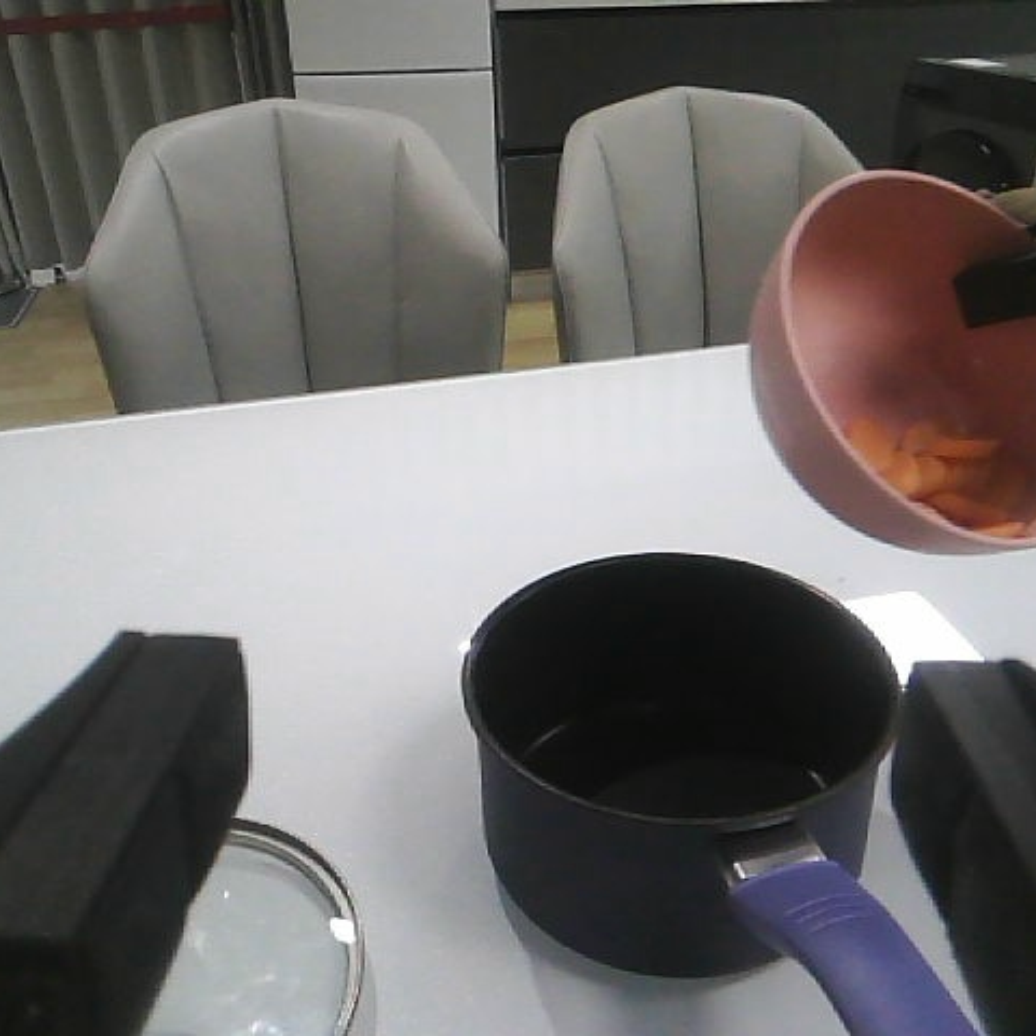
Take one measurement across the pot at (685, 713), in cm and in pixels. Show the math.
Actual size ≈ 15.4 cm
Opposite edges: (492, 860), (876, 777)
Size in pixels = √((876 − 492)² + (860 − 777)²) = 393 px
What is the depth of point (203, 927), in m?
0.419
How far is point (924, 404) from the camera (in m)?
0.383
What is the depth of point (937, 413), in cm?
38.2
